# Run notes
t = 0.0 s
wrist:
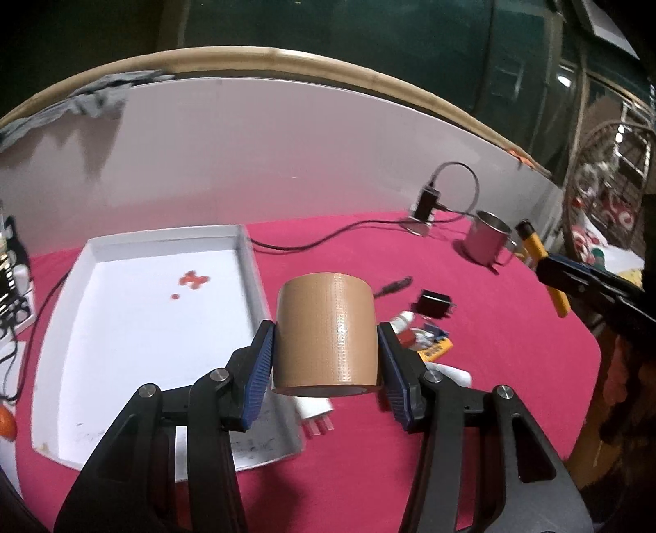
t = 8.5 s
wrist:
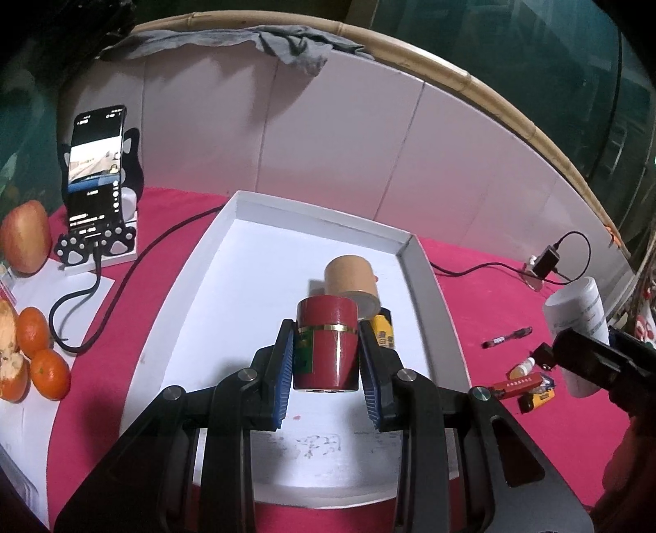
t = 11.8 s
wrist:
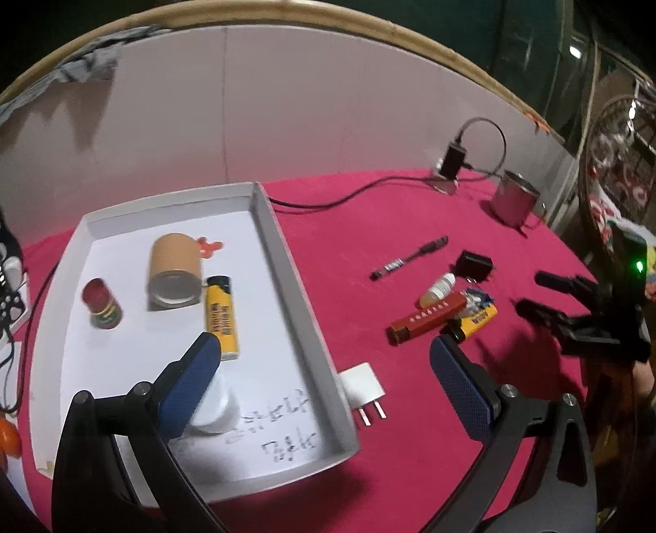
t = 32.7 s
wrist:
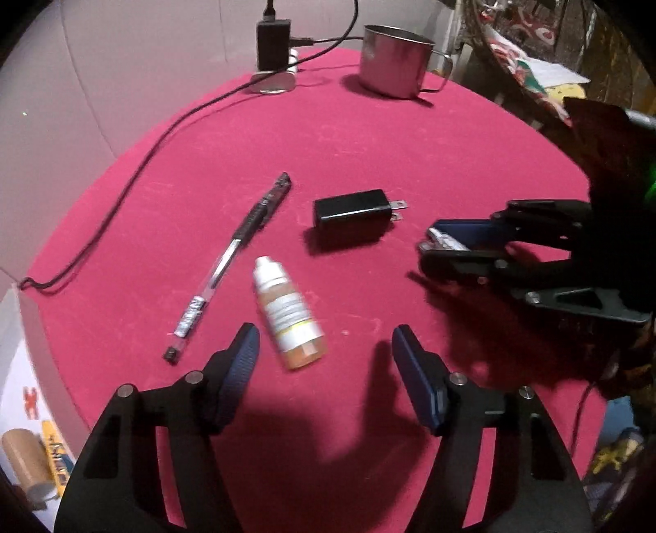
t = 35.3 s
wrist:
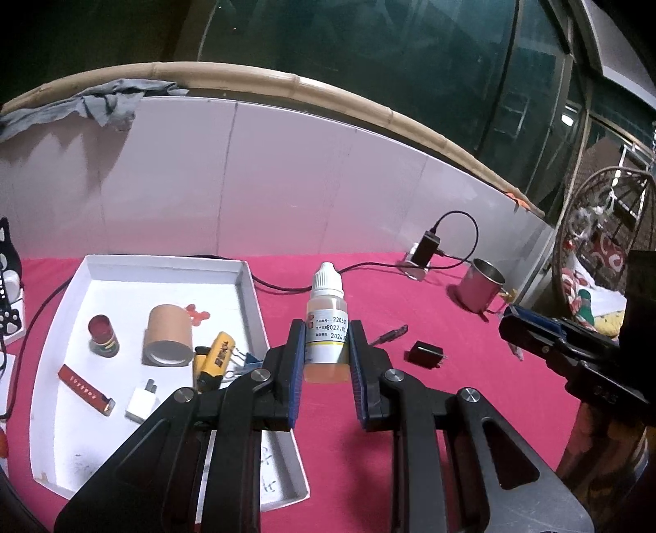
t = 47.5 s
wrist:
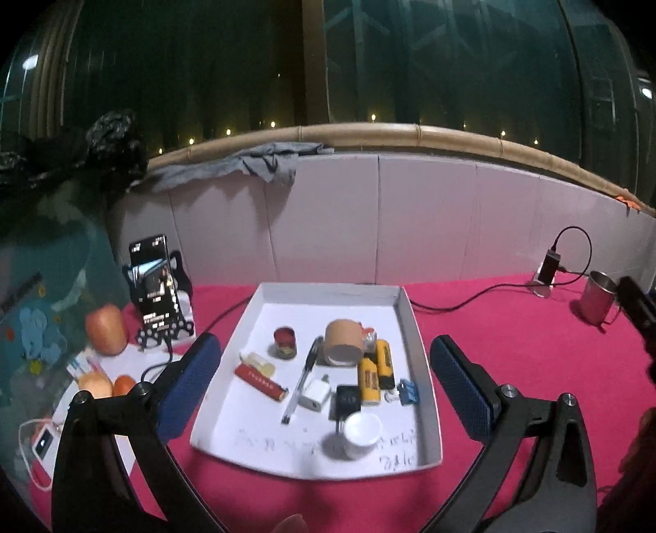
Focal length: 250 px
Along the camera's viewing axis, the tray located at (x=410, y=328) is 35.2 cm out.
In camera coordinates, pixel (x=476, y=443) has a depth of 19.7 cm.
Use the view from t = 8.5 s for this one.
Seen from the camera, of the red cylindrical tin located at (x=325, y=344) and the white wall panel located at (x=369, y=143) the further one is the white wall panel.
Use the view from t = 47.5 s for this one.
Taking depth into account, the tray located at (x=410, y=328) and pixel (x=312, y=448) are 21.9 cm apart.
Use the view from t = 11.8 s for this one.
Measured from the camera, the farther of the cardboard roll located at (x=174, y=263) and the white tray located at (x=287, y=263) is the white tray.
